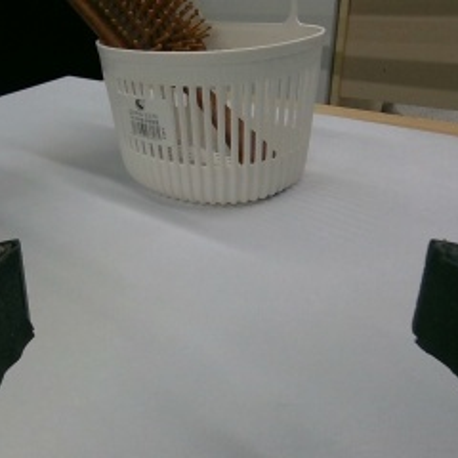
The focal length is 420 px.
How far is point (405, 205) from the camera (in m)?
0.27
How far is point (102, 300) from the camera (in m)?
0.21
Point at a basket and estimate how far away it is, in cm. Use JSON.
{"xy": [212, 107], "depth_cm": 24.5}
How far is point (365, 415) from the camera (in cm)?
15.1
